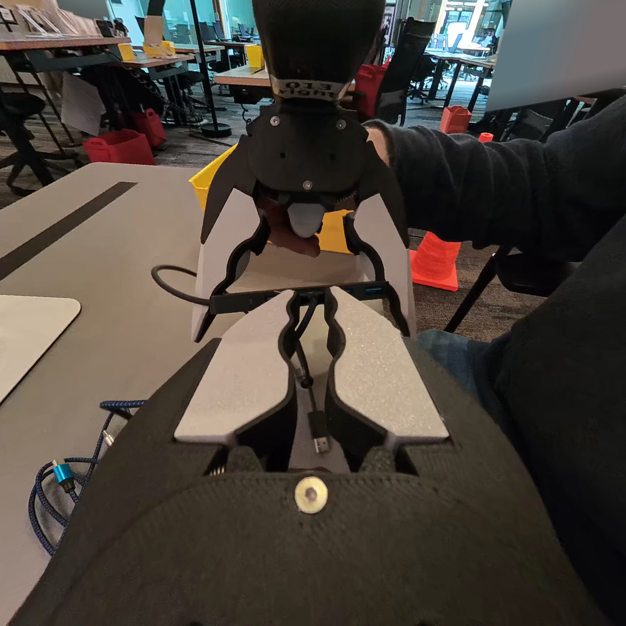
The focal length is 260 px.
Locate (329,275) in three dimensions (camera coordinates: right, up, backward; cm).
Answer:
(2.7, 6.1, -42.6)

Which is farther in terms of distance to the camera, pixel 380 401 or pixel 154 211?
pixel 154 211

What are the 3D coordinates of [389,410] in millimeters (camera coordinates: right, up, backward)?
(20, -26, -68)

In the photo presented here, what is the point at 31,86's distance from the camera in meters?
4.261

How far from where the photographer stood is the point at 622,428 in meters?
0.165

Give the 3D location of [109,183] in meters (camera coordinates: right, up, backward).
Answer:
(-0.491, 0.312, -0.635)

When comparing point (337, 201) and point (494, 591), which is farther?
point (337, 201)

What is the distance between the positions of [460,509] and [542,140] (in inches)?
103.69

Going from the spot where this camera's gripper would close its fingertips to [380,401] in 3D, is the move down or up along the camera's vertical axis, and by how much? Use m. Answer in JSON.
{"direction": "down", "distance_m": 0.034}

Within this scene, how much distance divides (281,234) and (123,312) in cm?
28.2

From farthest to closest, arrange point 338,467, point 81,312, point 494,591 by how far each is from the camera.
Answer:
point 81,312 → point 338,467 → point 494,591

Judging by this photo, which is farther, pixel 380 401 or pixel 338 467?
pixel 338 467

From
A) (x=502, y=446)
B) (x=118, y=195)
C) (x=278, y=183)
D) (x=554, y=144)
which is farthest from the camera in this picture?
(x=118, y=195)

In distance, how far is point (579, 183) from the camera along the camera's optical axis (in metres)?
0.261

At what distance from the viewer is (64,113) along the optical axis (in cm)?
257.9

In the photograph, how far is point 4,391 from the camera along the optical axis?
27.4 cm

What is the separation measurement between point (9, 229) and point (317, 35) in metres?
0.692

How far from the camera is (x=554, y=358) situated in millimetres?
216

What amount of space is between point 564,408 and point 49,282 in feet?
2.056

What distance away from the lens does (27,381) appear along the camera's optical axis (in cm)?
28.6

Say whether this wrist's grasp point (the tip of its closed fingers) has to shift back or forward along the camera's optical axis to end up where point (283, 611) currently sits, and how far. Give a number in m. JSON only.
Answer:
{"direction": "back", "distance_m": 0.106}

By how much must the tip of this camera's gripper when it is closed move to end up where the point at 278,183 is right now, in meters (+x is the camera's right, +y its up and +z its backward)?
(-0.021, 0.069, -0.018)

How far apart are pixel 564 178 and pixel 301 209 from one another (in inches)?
11.17

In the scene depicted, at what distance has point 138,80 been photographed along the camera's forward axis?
95.46 inches

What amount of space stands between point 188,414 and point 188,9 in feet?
25.544

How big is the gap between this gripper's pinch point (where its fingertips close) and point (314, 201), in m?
0.072

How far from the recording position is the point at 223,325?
34.9 cm
